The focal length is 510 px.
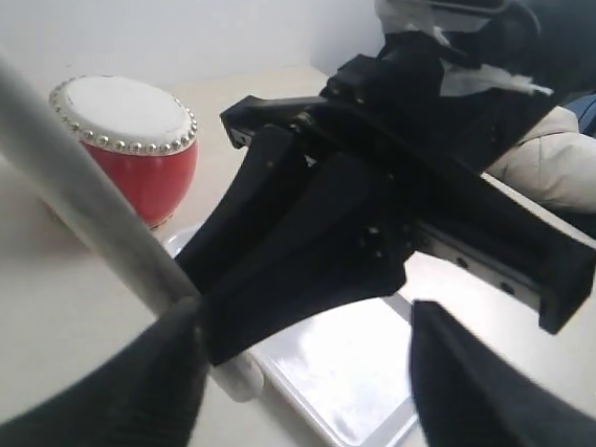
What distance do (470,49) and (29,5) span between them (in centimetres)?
50.8

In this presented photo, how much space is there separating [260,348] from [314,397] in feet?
0.20

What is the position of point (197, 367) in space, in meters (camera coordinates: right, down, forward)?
(-0.021, 0.030, 0.109)

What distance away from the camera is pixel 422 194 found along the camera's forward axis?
15.6 cm

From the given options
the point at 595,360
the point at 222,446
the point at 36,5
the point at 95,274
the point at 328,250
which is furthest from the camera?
the point at 595,360

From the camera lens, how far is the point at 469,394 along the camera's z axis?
84mm

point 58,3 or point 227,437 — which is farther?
point 58,3

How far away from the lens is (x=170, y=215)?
1.694 ft

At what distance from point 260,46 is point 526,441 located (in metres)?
0.87

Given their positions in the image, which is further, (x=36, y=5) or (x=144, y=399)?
(x=36, y=5)

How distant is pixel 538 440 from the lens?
67 mm

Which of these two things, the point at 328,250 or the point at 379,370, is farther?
the point at 379,370

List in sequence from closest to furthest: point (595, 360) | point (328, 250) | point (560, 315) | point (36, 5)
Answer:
point (560, 315), point (328, 250), point (36, 5), point (595, 360)

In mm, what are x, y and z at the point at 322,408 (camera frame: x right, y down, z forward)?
(19, 145, 415)

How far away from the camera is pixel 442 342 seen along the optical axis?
9.6 cm

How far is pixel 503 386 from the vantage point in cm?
8.2

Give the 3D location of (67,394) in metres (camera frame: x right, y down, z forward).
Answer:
(-0.033, 0.025, 0.078)

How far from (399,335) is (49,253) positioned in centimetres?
32.6

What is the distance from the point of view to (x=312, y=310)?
0.511ft

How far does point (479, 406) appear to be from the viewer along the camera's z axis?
0.08 meters

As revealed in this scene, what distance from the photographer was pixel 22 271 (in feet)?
1.38

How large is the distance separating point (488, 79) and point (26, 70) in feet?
1.79

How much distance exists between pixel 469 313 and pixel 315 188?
1.558ft
